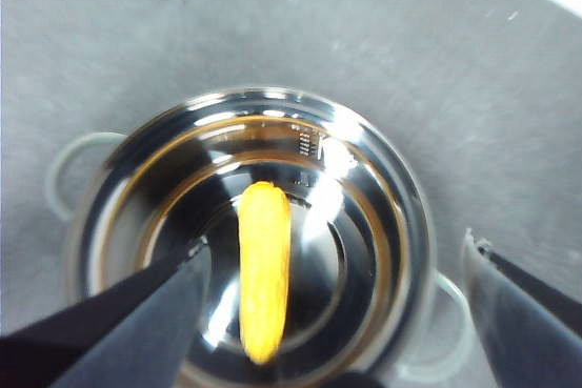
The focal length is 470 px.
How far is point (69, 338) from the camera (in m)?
0.077
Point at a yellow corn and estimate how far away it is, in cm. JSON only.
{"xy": [265, 207], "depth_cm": 35.9}
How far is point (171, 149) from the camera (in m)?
0.333
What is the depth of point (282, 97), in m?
0.338
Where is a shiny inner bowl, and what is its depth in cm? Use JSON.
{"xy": [166, 191], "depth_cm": 34.4}
